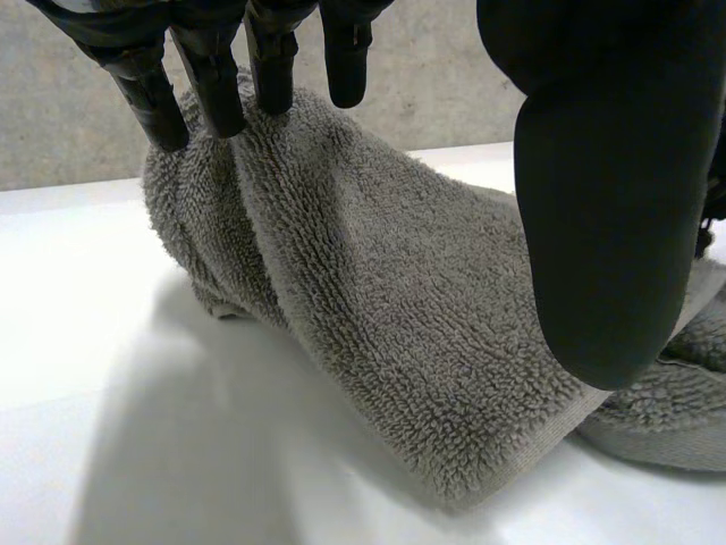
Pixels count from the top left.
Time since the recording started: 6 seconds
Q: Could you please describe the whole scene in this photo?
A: Black robotic fingers reach down over a rumpled grey terry cloth lying on a smooth white surface. More grey fabric is visible at the right edge, and a plain grey concrete-like wall stands in the background.
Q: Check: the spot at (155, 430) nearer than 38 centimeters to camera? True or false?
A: true
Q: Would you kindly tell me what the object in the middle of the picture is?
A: A grey terry towel
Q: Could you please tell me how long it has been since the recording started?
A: 6 seconds
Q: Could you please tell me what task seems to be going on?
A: A robotic hand seems to be handling a grey towel, perhaps to fold or spread it.
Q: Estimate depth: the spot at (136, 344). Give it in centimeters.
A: 36.7 centimeters
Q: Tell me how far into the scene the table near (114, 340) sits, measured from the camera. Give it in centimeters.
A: 36.8 centimeters
